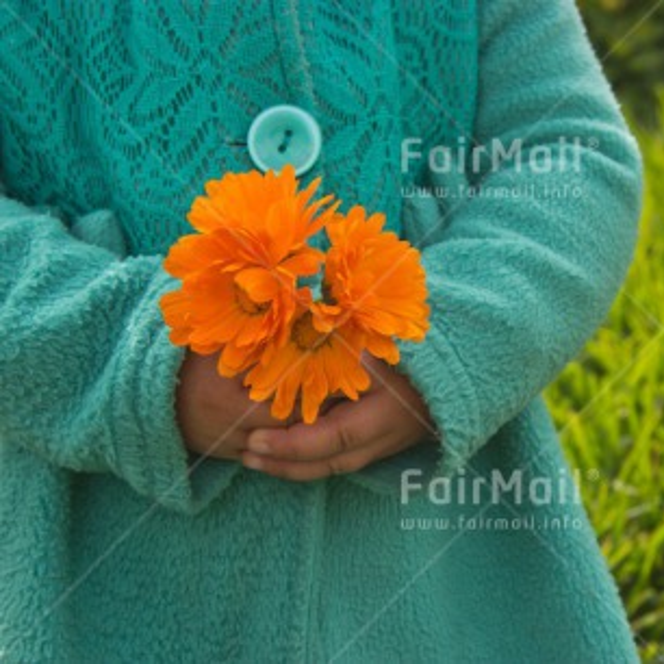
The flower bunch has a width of 93 millimetres.
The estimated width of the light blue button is 30 millimetres.
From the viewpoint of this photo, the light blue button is 1008 millimetres away.
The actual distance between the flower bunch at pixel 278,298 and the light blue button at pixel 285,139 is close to 120 millimetres.
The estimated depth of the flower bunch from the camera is 906 millimetres.
